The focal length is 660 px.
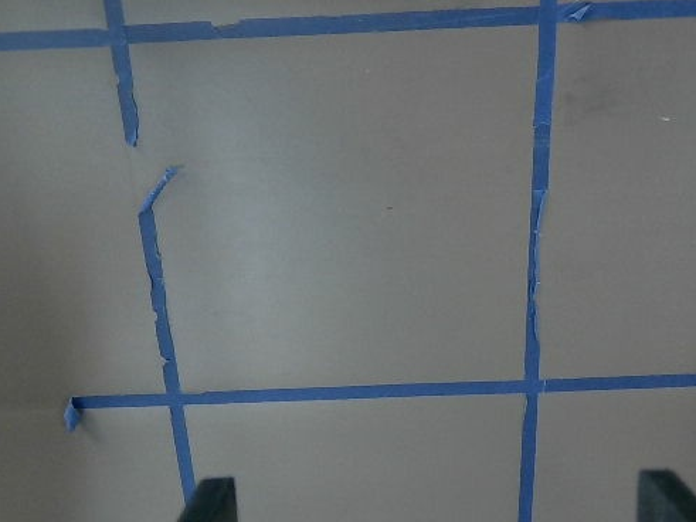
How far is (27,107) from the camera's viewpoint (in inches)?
15.50

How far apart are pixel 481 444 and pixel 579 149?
21.4cm

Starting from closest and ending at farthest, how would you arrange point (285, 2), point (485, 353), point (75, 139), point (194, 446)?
point (285, 2)
point (75, 139)
point (485, 353)
point (194, 446)

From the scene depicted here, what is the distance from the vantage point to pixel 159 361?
44.8cm

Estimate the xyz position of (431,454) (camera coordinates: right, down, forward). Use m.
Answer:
(0.059, 0.137, 0.464)

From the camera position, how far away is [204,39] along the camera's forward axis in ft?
1.23

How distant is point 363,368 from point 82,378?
19.0 centimetres

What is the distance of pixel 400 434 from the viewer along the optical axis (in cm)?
45.9

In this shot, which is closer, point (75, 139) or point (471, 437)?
point (75, 139)

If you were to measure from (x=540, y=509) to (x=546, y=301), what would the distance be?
16.6cm

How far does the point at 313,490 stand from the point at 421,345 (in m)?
0.14

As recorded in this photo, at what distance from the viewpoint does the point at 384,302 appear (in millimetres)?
426

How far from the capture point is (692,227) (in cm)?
39.9

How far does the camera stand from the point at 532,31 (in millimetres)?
366

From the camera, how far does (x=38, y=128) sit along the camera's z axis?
1.306 feet

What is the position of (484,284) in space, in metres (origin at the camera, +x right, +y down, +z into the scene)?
(0.087, 0.015, 0.419)

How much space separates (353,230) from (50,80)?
196 millimetres

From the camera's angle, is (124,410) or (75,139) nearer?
(75,139)

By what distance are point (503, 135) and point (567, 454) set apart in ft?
0.76

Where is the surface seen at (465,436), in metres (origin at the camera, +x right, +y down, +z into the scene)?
(0.082, 0.122, 0.457)

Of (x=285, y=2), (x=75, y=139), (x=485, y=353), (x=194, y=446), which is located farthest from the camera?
(x=194, y=446)

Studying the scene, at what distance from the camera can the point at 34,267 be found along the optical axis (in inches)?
16.88
